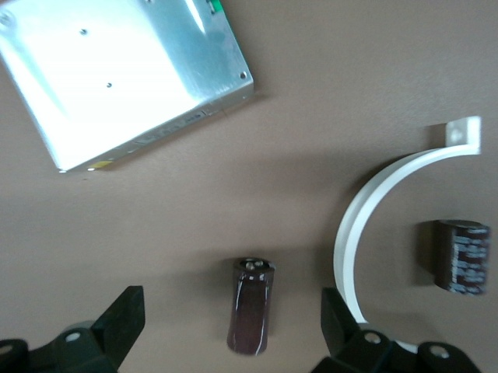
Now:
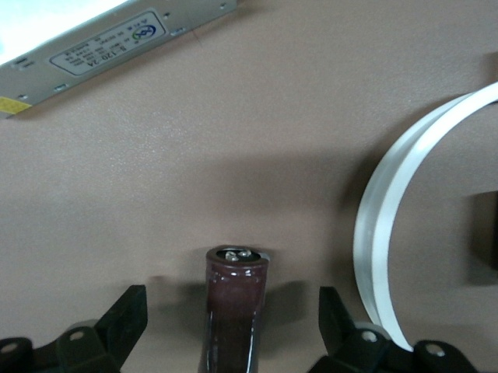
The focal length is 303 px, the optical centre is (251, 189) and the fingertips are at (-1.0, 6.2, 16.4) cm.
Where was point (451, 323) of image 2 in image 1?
[402, 312]
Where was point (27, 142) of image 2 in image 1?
[109, 185]
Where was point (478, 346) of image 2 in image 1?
[422, 329]
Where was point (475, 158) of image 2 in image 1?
[420, 198]
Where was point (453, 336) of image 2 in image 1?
[404, 321]
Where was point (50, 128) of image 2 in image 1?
[125, 174]
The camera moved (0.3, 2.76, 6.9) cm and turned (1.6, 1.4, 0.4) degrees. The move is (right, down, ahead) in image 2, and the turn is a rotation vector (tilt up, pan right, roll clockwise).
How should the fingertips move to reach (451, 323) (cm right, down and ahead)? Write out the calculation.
Match in image 1: (402, 312)
Lens distortion: small
Corrected for the turn = (402, 312) rotated by (-1.6, -1.4, -0.4) degrees = (395, 319)
Parallax in x = 395 - 451 = -56 px
Pixels from centre = 395 - 251 = 144 px
Depth = (focal length · move right - pixels from centre · move ahead) / parallax = (303 · 0.3 - 144 · 6.9) / (-56) = (90.9 - 993.6) / (-56) = -902.7 / (-56) = 16.1 cm
Right of the camera ≈ 10.8 cm
Down from the camera ≈ 7.2 cm
Offset = (right, down, depth) - fingertips = (10.8, 7.2, 16.1) - (-1.0, 6.2, 16.4) = (11.8, 1.0, -0.3) cm
Between the fingers? no
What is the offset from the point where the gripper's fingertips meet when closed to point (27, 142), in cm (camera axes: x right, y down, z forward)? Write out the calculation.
Match in image 1: (109, 185)
Lens distortion: small
Corrected for the turn = (109, 185) rotated by (-1.6, -1.4, -0.4) degrees = (100, 194)
Parallax in x = 100 - 27 = 73 px
Pixels from centre = 100 - 251 = -151 px
Depth = (focal length · move right - pixels from centre · move ahead) / parallax = (303 · 0.3 - (-151) · 6.9) / 73 = (90.9 - (-1041.9)) / 73 = 1132.8 / 73 = 15.5 cm
Right of the camera ≈ -11.6 cm
Down from the camera ≈ -2.5 cm
Offset = (right, down, depth) - fingertips = (-11.6, -2.5, 15.5) - (-1.0, 6.2, 16.4) = (-10.6, -8.7, -0.9) cm
Between the fingers? no
